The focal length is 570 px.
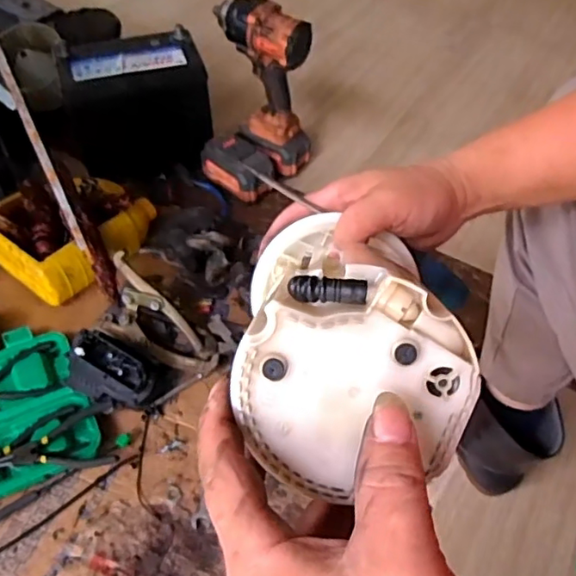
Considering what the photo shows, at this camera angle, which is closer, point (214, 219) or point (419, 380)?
point (419, 380)

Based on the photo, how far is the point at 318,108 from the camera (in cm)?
126.1

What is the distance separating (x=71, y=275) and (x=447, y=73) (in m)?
0.998

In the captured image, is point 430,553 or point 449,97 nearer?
point 430,553

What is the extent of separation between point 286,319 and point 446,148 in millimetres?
1116

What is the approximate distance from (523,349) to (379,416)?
41.3 centimetres

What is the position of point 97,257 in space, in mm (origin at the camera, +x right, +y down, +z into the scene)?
(-273, -41, 838)

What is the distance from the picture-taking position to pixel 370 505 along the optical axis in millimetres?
178

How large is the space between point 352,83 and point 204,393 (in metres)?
0.838

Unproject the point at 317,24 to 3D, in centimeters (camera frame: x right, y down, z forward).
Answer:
(7.5, -64.8, 146.9)

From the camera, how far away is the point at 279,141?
1.066 meters

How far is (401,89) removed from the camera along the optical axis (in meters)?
1.323

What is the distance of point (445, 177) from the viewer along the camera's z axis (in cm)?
38.5

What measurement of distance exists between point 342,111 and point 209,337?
2.206 feet

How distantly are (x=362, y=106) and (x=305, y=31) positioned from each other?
375mm

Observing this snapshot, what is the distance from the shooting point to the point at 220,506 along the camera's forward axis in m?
0.194

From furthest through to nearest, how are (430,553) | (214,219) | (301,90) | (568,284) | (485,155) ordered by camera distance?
(301,90)
(214,219)
(568,284)
(485,155)
(430,553)

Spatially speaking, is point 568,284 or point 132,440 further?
point 132,440

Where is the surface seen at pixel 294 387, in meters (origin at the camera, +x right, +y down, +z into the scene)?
(0.003, 0.040, 0.223)

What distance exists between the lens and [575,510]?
2.321 feet

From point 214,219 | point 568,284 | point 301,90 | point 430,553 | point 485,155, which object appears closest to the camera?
point 430,553

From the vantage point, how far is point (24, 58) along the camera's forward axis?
44.17 inches

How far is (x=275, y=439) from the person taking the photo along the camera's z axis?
0.227m
